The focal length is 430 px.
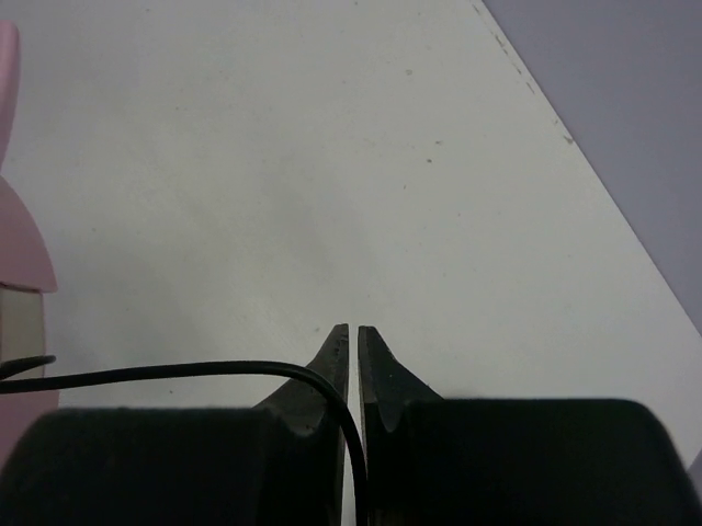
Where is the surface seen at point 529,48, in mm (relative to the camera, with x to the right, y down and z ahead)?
(222, -280, 550)

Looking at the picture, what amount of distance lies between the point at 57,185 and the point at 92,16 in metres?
0.166

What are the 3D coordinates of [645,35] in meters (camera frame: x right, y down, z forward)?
(0.303, -0.242, 0.447)

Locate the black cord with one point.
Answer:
(165, 372)

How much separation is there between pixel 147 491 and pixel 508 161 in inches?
22.13

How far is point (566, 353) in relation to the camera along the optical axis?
1.716ft

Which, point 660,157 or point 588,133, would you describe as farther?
point 588,133

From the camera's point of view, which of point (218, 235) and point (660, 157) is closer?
point (218, 235)

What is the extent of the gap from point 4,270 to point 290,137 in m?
0.343

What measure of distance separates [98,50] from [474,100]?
16.06 inches

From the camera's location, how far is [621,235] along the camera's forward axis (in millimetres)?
579

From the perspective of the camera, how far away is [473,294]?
0.492 m

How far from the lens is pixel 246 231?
0.420 m

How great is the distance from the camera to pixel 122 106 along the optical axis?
15.65 inches

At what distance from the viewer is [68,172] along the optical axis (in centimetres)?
37.6

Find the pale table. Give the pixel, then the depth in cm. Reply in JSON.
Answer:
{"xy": [329, 164], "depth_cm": 45.7}

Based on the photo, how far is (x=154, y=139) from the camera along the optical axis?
1.322 ft

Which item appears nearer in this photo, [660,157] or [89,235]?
[89,235]

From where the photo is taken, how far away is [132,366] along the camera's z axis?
1.221 feet
